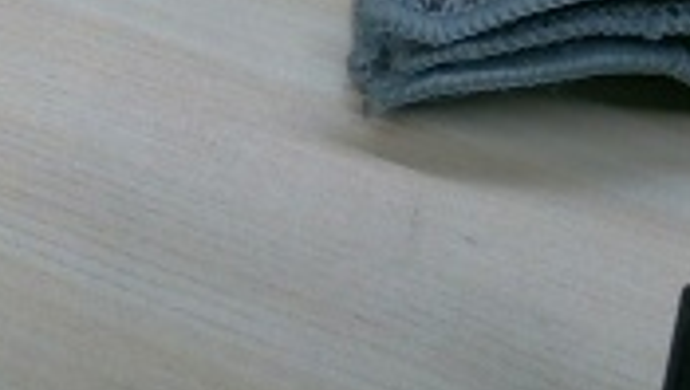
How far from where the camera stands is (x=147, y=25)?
169mm

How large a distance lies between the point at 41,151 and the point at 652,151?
11.0 centimetres

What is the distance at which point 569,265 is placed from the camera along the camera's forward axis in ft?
0.502

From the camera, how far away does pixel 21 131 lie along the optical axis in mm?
155

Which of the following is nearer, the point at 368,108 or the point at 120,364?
the point at 120,364

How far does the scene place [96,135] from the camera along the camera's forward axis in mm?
156

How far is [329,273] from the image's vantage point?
0.148m

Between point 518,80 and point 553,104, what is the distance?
2.1 centimetres

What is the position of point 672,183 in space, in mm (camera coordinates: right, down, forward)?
(55, -2, 162)

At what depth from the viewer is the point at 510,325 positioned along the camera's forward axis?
14.7 centimetres

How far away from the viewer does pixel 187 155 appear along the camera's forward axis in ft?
0.513

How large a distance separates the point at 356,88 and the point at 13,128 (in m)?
0.065

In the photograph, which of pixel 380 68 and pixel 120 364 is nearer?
pixel 120 364

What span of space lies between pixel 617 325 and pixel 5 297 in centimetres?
10.2

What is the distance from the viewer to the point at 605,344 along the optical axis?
147mm

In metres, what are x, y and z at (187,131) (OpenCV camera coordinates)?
(-0.029, -0.012, 0.158)

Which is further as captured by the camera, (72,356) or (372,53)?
(372,53)

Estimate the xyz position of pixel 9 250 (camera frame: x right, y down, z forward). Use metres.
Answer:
(-0.059, 0.010, 0.144)

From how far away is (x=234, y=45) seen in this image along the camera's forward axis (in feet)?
0.552

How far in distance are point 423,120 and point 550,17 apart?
2.9 centimetres

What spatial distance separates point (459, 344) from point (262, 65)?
0.064 metres
